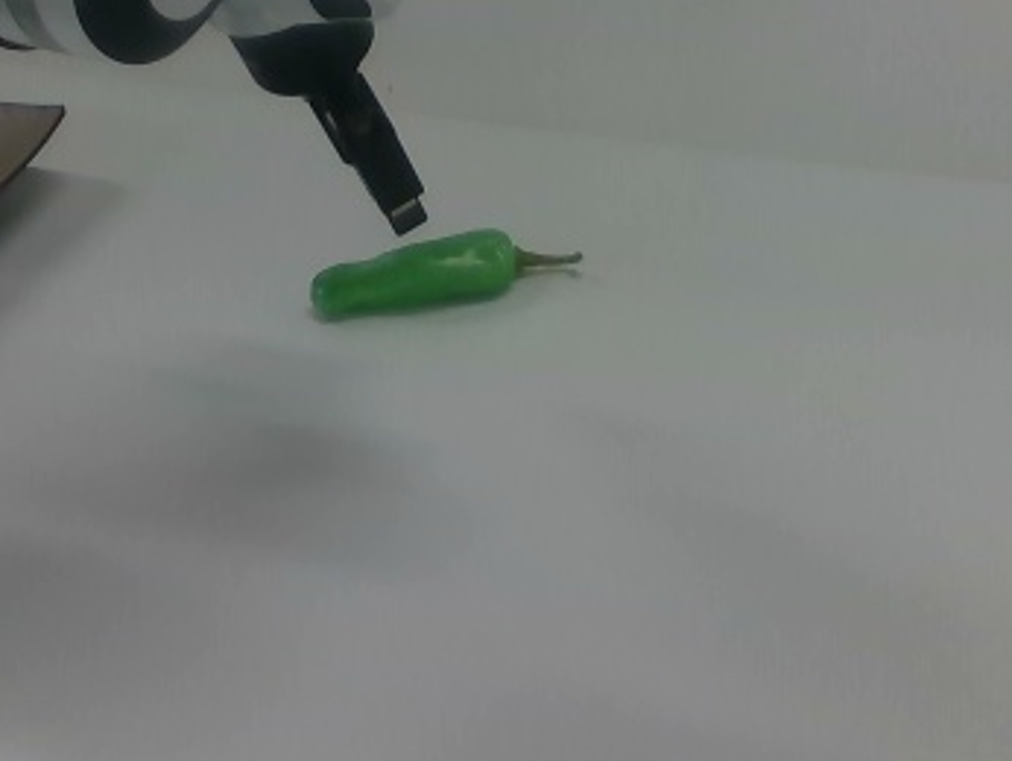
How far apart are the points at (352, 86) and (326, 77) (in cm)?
1.9
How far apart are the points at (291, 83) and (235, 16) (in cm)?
5.9
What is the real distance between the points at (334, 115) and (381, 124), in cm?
3.4
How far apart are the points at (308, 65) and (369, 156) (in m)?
0.06
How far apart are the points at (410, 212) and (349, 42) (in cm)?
11.6
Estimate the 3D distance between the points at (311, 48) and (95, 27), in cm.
16.7
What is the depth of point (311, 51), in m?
0.94
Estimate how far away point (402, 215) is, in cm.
101.8
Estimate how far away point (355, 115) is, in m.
0.97
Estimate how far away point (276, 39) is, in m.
0.94
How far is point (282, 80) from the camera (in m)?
0.96
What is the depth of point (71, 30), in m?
0.80
